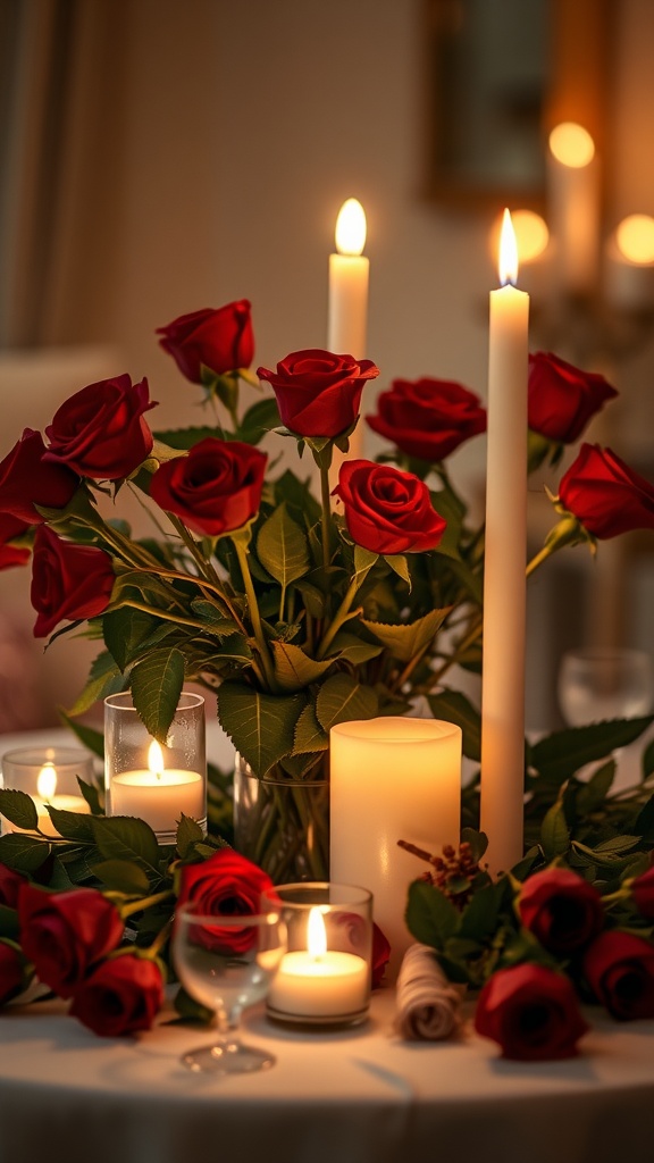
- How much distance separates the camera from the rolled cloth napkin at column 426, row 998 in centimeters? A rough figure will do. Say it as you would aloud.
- one hundred fifteen centimetres
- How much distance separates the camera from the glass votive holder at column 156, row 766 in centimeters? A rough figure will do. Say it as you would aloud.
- one hundred thirty-four centimetres
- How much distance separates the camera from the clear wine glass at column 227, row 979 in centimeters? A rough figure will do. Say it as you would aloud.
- one hundred twelve centimetres
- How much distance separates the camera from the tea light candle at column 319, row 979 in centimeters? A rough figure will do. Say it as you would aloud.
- one hundred seventeen centimetres
